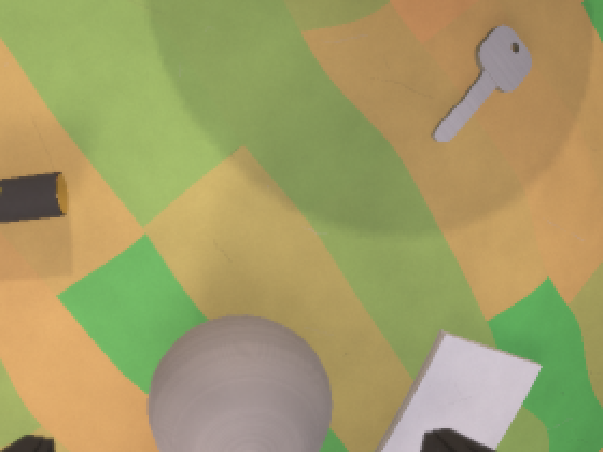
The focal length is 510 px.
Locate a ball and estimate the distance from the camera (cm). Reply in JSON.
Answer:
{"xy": [240, 405], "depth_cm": 12.3}

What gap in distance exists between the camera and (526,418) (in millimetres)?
215

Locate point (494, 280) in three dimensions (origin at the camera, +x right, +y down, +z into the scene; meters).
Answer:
(0.078, 0.022, 0.195)

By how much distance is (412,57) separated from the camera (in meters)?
0.17

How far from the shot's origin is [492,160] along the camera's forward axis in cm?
18.5

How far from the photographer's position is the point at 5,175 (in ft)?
0.48

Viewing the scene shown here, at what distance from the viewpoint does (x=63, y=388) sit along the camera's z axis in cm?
16.5

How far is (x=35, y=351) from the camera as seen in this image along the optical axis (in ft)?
0.53

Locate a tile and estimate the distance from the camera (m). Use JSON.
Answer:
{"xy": [459, 397], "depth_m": 0.196}

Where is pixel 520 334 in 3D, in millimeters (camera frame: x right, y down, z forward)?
(95, 46, 203)

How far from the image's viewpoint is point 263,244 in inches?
6.73

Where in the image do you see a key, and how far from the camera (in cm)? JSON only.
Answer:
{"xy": [492, 76], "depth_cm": 17.5}

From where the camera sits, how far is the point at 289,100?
164mm
